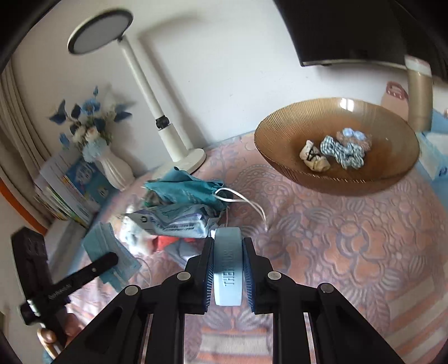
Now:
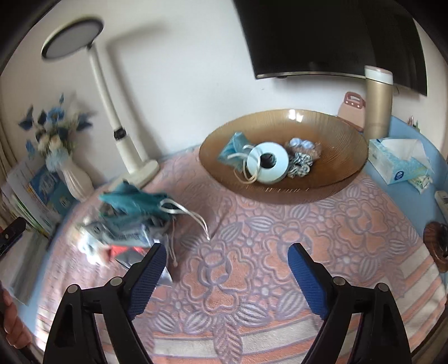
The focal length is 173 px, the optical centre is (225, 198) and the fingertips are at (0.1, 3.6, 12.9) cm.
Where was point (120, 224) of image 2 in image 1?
[170, 213]
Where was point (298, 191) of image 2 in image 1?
[355, 182]
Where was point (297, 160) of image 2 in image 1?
[350, 151]
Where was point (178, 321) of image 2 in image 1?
[230, 316]
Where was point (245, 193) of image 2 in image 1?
[304, 182]
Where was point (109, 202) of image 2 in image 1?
[156, 190]
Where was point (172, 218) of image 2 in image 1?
[226, 207]
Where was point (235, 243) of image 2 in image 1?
[294, 235]
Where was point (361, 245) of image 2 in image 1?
[412, 241]
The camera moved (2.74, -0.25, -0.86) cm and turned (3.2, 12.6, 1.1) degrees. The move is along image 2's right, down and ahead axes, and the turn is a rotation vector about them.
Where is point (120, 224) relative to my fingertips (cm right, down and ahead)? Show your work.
In image 1: (170, 213)
Lens distortion: too large to triangulate
Depth ≈ 19.8 cm
Right of the camera ≈ -14.1 cm
Down from the camera ≈ 3.5 cm
From the fingertips = (right, down, depth) - fingertips = (-14.1, 3.5, 19.8) - (0.1, 3.6, 12.9) = (-14.2, -0.1, 6.9) cm
Between the fingers? no
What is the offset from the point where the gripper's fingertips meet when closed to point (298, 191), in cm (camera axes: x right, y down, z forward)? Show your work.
In image 1: (355, 182)
Lens distortion: too large to triangulate
Depth ≈ 15.3 cm
Right of the camera ≈ 6.9 cm
Down from the camera ≈ -0.7 cm
From the fingertips = (right, down, depth) - fingertips = (6.9, -0.7, 15.3) - (0.1, 3.6, 12.9) = (6.8, -4.3, 2.4) cm
Between the fingers? no
